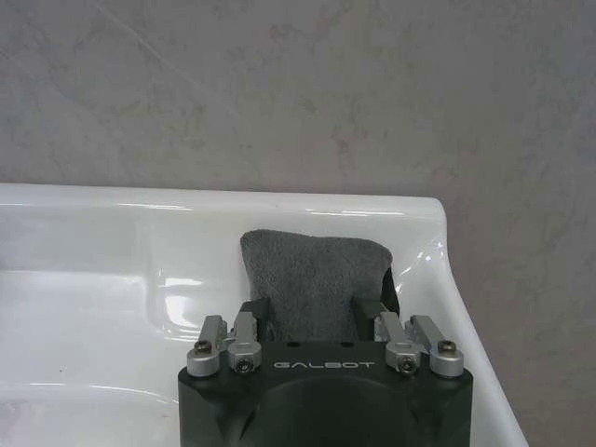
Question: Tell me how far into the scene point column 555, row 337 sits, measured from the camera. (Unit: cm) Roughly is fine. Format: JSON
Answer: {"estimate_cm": 42}

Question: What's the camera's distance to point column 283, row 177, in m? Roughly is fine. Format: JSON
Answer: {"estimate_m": 0.28}

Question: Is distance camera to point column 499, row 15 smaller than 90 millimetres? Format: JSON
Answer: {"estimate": false}

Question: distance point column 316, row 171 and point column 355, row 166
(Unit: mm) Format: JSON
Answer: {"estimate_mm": 30}

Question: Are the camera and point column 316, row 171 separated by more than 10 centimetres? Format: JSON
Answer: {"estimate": true}

